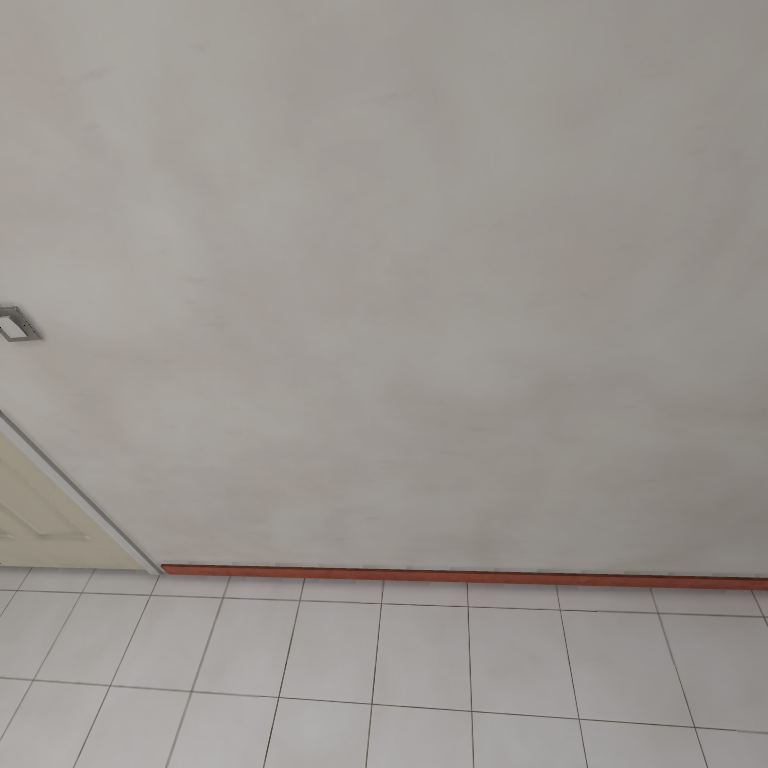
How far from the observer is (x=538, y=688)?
1.403 meters

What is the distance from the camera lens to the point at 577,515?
1.333 m

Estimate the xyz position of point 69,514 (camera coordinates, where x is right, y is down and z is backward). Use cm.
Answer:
(-108.1, 44.9, -161.7)

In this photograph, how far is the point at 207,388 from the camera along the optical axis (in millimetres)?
1114

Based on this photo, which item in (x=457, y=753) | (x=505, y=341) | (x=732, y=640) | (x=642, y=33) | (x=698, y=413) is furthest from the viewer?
(x=732, y=640)

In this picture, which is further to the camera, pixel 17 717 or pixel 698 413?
pixel 17 717

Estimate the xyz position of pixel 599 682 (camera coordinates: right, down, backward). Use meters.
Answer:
(0.638, 0.883, -1.392)

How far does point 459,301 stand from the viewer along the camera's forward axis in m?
0.885

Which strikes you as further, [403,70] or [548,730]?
[548,730]

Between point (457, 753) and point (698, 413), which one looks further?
point (457, 753)

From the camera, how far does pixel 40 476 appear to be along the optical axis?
57.58 inches

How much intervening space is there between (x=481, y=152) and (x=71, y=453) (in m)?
1.349

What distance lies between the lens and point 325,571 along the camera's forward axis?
1.707 meters

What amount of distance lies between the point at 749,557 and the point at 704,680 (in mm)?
379

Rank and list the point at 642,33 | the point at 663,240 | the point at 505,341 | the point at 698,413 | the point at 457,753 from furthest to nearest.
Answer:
1. the point at 457,753
2. the point at 698,413
3. the point at 505,341
4. the point at 663,240
5. the point at 642,33

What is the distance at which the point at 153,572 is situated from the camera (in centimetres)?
184.9

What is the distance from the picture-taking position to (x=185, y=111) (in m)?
0.703

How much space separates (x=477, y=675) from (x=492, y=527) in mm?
469

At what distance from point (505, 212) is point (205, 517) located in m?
1.313

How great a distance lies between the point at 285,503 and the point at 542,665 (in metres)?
0.933

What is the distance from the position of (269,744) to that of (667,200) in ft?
5.584

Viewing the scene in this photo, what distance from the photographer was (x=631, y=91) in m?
0.634

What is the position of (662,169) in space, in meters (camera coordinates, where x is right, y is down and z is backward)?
(0.412, -0.318, -0.697)
